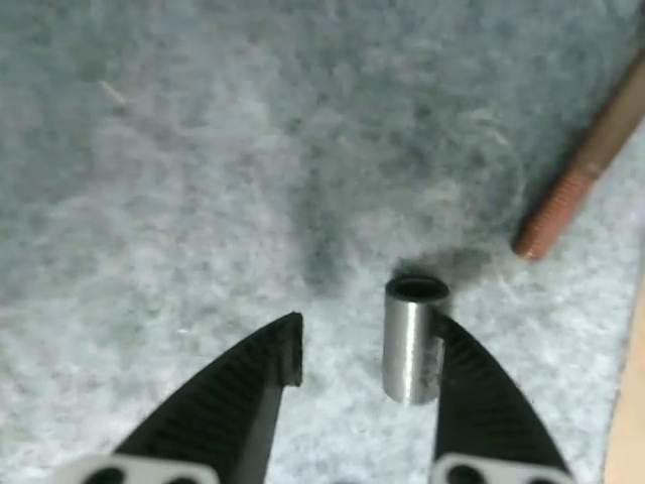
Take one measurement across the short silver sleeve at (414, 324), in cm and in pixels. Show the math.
True size: about 3.7 cm
Opposite edges: (408, 405), (418, 275)
Size in pixels = sqrt((418 - 408)^2 + (405 - 275)^2) = 130 px
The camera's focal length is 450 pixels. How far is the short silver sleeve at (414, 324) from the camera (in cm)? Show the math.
Depth = focal length * true size / size in pixels = 450 * 3.7 / 130 = 12.8 cm
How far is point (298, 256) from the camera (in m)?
0.127
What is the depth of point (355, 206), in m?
0.123
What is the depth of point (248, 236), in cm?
12.4
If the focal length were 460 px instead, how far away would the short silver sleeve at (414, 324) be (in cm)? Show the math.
Depth = focal length * true size / size in pixels = 460 * 3.7 / 130 = 13.1 cm
